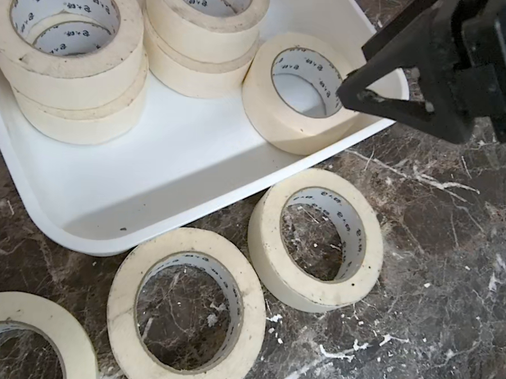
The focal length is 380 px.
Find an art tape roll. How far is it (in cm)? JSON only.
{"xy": [194, 248], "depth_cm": 29.0}
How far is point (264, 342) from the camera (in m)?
0.313
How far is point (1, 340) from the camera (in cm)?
26.9
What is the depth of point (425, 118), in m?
0.216
